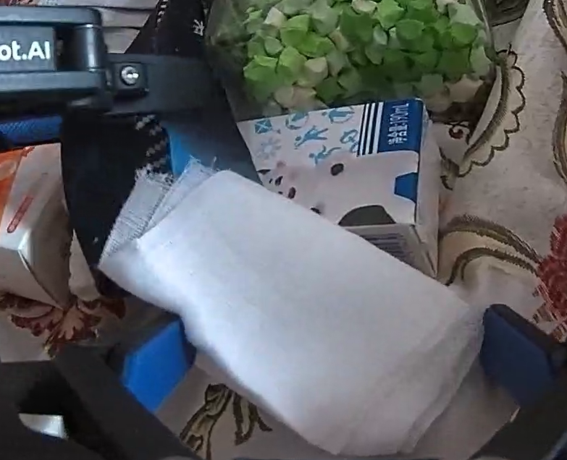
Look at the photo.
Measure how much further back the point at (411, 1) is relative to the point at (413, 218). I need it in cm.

3.3 centimetres

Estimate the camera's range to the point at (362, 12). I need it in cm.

19.0 centimetres

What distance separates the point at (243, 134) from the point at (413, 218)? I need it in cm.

7.9 centimetres

